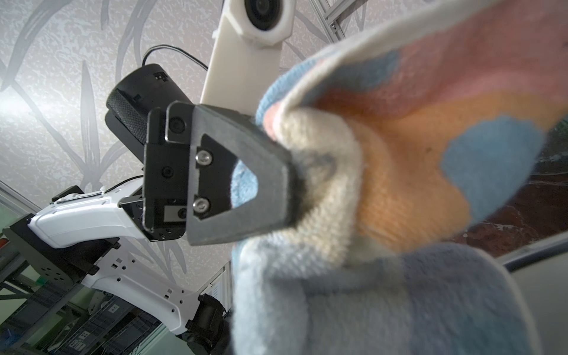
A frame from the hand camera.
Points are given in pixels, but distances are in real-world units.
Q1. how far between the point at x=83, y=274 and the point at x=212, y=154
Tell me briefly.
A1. About 0.380 m, straight-line.

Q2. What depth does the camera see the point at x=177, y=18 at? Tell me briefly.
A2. 0.568 m.

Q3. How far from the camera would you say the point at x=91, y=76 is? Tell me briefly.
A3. 0.550 m or so.

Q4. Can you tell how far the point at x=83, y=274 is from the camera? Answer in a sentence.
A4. I'd estimate 0.310 m.

